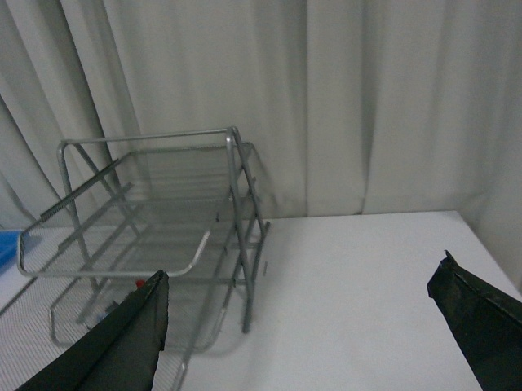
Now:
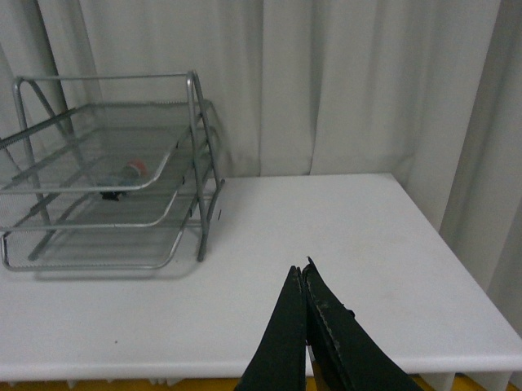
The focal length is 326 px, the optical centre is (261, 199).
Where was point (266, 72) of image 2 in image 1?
[312, 113]
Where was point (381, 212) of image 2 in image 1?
hidden
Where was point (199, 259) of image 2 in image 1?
[244, 330]
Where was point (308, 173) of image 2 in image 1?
[361, 212]
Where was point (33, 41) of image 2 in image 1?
[77, 99]
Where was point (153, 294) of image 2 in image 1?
[197, 374]
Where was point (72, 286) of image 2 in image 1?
hidden
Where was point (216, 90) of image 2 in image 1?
[258, 134]
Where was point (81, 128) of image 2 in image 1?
[125, 178]
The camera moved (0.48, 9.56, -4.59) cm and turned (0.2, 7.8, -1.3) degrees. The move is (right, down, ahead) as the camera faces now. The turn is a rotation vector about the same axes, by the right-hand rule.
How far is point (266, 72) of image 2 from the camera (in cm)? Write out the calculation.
Same point in image 1: (312, 113)
Lens distortion: small
With the camera's turn undone = (312, 113) rotated by (-0.2, -7.8, 1.3) degrees = (269, 116)
Shift in y = 116 - 72 = 44 px
Pixels from centre = 116 - 199 = -83 px
Depth = (focal length * move down - pixels from centre * move ahead) / shift = (326 * 9.56 - (-83) * (-4.59)) / 44 = (3116.56 - 380.97) / 44 = 2735.59 / 44 = 62.2 cm
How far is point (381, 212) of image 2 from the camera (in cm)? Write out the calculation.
Same point in image 1: hidden, so can't triangulate
Estimated depth ~ 61.5 cm
